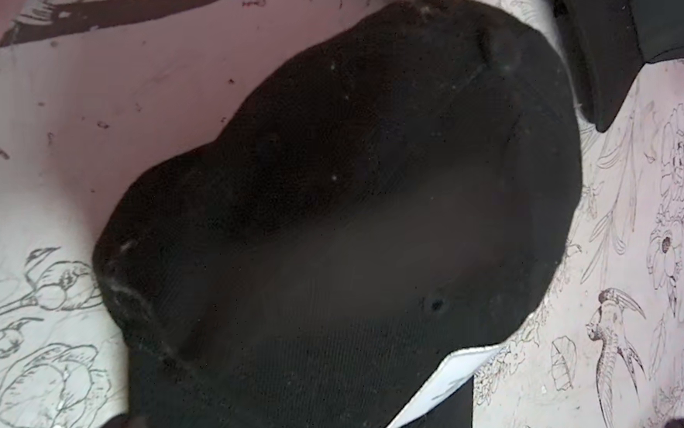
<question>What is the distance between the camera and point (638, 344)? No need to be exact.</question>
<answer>~439 mm</answer>
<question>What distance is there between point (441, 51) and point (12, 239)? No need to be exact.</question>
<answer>~123 mm</answer>
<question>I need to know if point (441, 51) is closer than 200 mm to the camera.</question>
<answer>yep</answer>
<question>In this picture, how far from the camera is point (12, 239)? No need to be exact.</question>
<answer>~149 mm</answer>
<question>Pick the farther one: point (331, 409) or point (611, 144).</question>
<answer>point (611, 144)</answer>
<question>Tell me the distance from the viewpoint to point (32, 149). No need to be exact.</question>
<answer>~148 mm</answer>
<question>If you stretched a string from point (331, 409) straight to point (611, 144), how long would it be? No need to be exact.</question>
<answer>~320 mm</answer>
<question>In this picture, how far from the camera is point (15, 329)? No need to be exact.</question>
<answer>~152 mm</answer>
